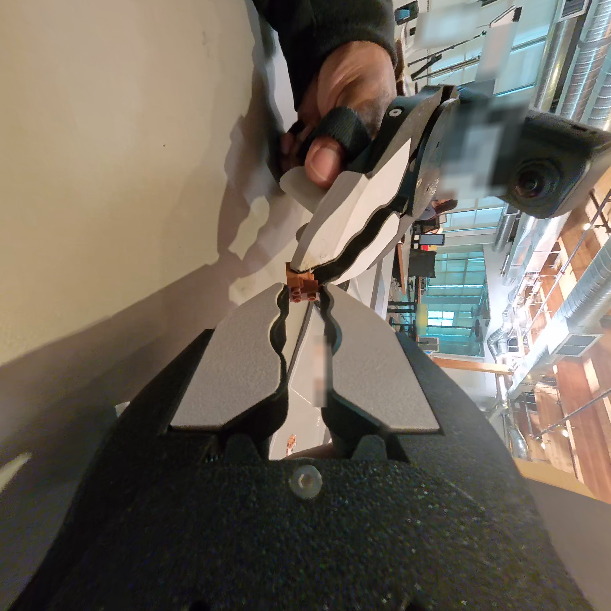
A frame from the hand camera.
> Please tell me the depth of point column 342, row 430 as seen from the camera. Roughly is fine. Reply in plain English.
The z-distance from the camera to point column 342, row 430 is 3in.
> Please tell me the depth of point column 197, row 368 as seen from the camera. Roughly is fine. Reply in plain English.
The z-distance from the camera to point column 197, row 368 is 3in.
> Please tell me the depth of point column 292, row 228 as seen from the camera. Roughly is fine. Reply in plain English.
The z-distance from the camera to point column 292, row 228 is 10in.
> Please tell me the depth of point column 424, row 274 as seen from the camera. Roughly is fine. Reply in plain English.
The z-distance from the camera to point column 424, row 274 is 126in.
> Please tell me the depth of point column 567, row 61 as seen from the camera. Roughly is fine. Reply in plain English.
The z-distance from the camera to point column 567, row 61 is 149in.
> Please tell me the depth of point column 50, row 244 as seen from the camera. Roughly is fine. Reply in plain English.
The z-distance from the camera to point column 50, row 244 is 4in.
